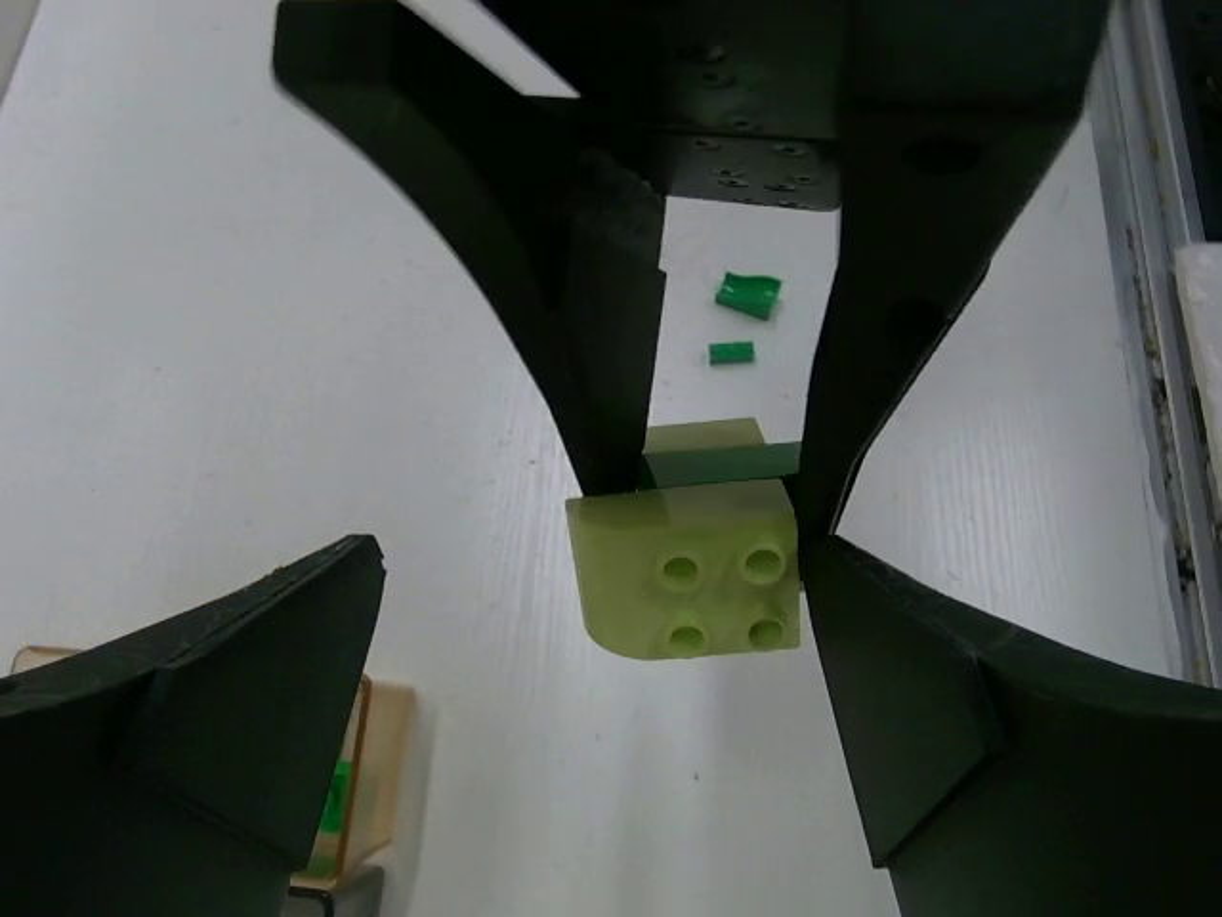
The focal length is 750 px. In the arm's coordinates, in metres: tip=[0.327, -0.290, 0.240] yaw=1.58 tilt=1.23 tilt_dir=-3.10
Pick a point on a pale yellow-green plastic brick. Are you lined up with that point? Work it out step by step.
Pale yellow-green plastic brick: at (684, 568)
Spot straight below the gripper: (591, 557)
Error right in the image ~ 0.019 m
Error up in the image ~ -0.003 m
Image right, in the arm's axes = (cos(yaw), sin(yaw)) = (cos(1.58), sin(1.58)) = (-0.009, 1.000)
Image up, in the arm's axes = (-sin(yaw), cos(yaw)) = (-1.000, -0.009)
Move = error right * image right + error up * image up = 0.019 * (-0.009, 1.000) + (-0.003) * (-1.000, -0.009) = (0.003, 0.019) m
Goal = tip + move = (0.327, -0.290) + (0.003, 0.019) = (0.330, -0.271) m
Length of the move = sqrt(0.003**2 + 0.019**2) = 0.019 m
Lined up (within 0.02 m)? 0.019 < 0.02, so yes
